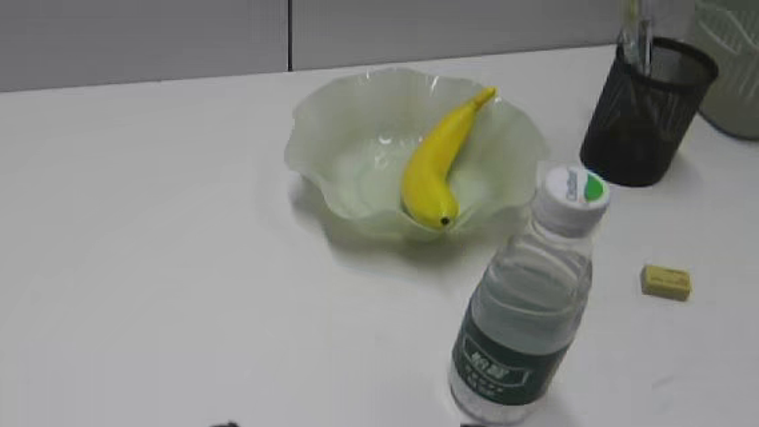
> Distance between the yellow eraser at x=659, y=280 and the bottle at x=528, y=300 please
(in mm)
~214 mm
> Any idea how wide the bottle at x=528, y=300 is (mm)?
~53 mm
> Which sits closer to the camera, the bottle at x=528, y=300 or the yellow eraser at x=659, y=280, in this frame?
the bottle
